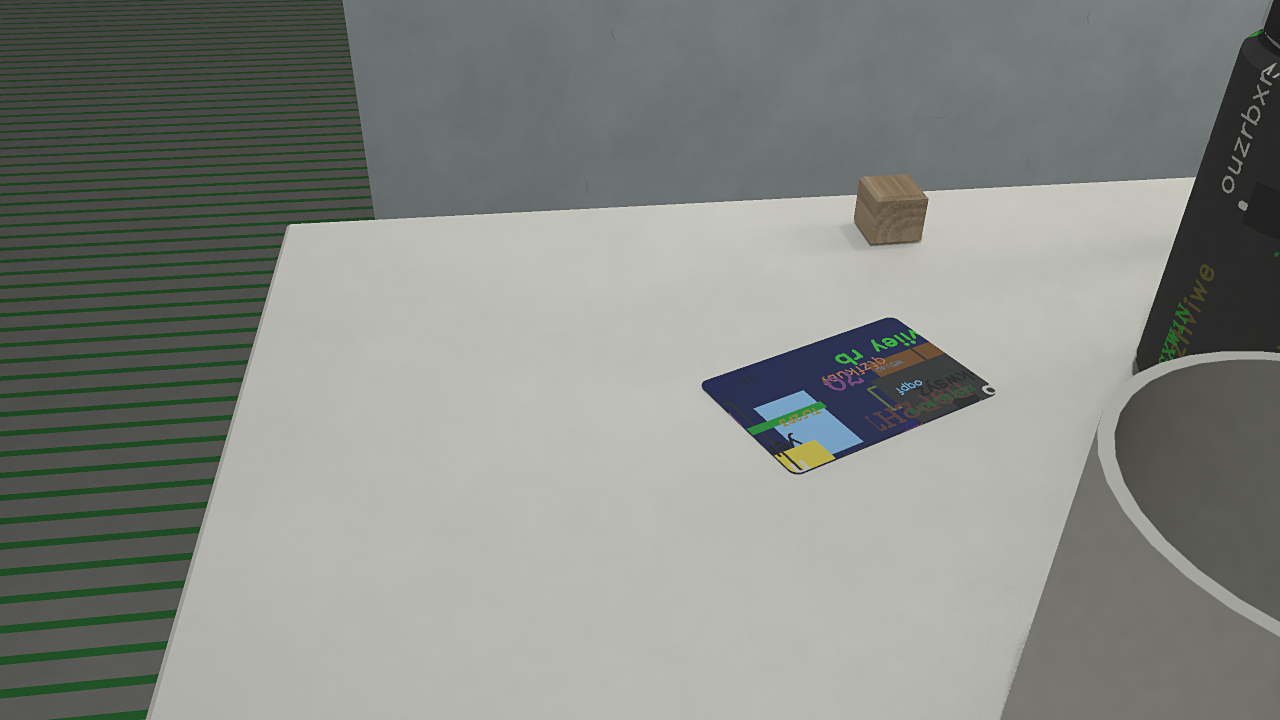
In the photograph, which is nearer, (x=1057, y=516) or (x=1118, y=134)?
(x=1057, y=516)

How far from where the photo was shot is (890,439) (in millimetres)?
336

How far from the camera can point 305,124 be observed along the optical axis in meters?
2.425

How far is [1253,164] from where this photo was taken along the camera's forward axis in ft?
0.969

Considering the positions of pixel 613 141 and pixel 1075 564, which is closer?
pixel 1075 564

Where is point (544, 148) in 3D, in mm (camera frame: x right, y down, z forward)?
(-74, -165, 825)

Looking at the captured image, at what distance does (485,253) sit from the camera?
43.0 centimetres

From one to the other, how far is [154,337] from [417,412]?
5.057ft

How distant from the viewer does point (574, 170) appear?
2.754 ft

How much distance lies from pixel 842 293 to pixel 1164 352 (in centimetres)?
11.5

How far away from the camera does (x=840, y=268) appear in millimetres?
424

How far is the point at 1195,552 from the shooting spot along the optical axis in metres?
0.249

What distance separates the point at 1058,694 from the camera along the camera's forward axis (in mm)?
207

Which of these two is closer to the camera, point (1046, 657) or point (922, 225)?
point (1046, 657)

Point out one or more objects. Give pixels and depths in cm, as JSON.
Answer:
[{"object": "card", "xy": [845, 393], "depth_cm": 35.4}]

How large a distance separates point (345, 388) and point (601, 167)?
517mm

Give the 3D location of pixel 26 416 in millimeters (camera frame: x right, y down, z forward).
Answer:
(-892, 82, 1540)
